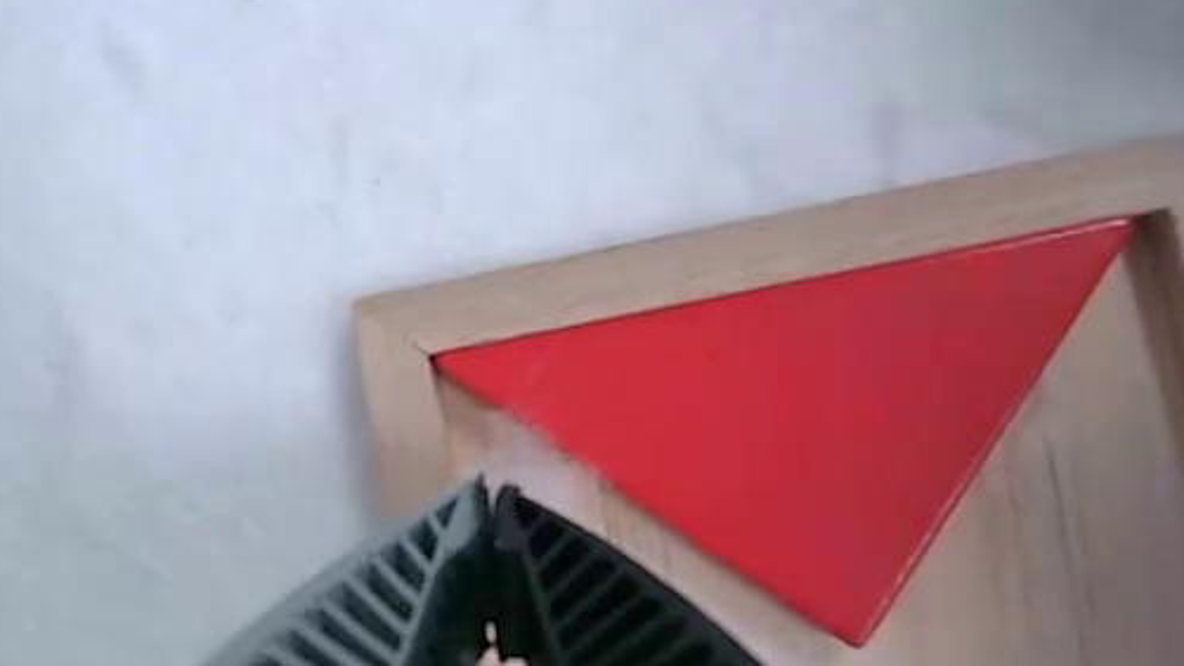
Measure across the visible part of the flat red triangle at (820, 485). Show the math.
Actual size ≈ 4.9 cm
Endpoints: (780, 284), (852, 643)
Size in the image = sqrt((852 - 780)^2 + (643 - 284)^2) = 366 px
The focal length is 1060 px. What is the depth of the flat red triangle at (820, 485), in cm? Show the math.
Distance = focal length * actual size / size in the image = 1060 * 4.9 / 366 = 14.2 cm
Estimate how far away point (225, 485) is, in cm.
15.6
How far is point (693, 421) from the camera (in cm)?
14.6
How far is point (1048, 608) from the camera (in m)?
0.146
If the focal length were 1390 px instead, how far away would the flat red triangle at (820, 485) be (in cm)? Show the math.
Distance = focal length * actual size / size in the image = 1390 * 4.9 / 366 = 18.6 cm
